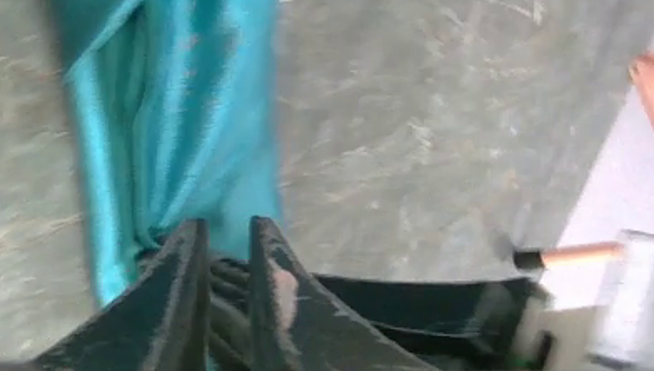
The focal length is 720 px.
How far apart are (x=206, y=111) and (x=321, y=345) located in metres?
0.163

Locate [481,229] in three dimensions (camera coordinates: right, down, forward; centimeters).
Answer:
(11.8, 3.4, 58.6)

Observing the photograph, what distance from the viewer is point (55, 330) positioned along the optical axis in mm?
246

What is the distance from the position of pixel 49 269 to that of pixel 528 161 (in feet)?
1.498

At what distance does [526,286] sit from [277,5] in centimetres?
13.3

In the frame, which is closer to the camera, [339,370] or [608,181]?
[339,370]

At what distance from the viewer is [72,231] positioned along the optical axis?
9.18 inches

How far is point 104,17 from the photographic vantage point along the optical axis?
0.592 ft

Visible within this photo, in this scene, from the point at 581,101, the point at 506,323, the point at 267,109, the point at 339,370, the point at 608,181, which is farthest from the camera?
the point at 608,181

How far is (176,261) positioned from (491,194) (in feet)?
1.577

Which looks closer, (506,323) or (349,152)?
(506,323)

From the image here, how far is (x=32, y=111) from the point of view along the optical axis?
0.200m

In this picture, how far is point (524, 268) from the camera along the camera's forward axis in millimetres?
688

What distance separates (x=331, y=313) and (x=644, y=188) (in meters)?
0.783

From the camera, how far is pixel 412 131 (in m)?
0.412

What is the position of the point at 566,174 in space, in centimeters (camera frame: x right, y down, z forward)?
(22.7, -1.2, 73.1)

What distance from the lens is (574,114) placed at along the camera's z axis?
0.670m

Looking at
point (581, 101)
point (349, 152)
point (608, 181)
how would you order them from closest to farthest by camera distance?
point (349, 152)
point (581, 101)
point (608, 181)

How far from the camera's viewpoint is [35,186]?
21.3 cm

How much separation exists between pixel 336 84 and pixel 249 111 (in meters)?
0.074

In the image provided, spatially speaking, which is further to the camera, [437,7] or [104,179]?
[437,7]

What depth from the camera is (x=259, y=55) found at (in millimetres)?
253

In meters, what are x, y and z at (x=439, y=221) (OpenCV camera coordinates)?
(0.074, 0.024, 0.506)
